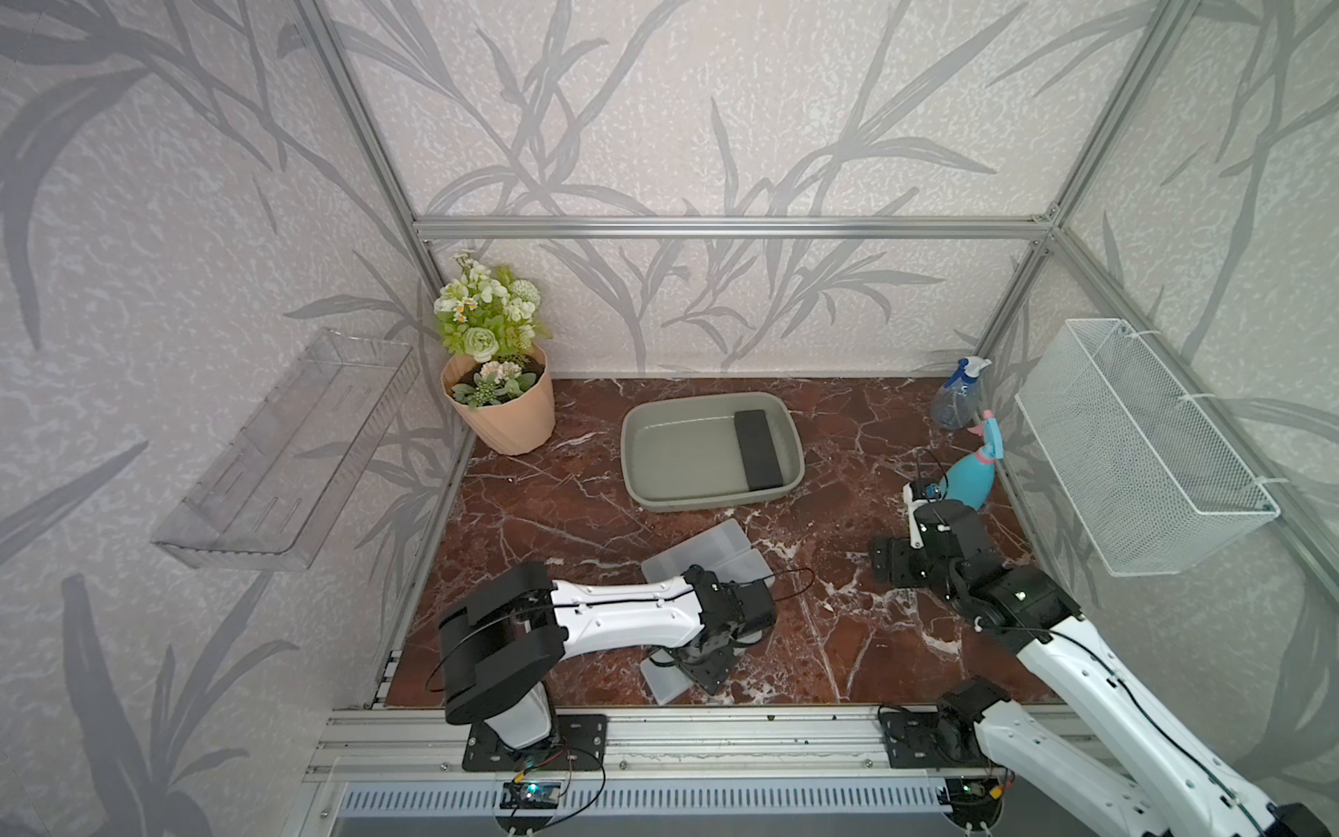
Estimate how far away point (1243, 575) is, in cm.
65.0
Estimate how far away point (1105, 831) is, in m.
0.498
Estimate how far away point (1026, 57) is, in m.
0.779
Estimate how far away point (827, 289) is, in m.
1.104
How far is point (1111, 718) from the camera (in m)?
0.450
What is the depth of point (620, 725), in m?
0.786
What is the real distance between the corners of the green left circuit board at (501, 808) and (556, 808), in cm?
8.7
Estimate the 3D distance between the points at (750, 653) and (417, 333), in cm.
86.7
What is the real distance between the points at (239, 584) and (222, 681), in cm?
11.0
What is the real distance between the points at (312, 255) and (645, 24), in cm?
59.0
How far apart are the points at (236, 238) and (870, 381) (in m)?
1.141
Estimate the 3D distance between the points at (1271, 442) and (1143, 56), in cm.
57.7
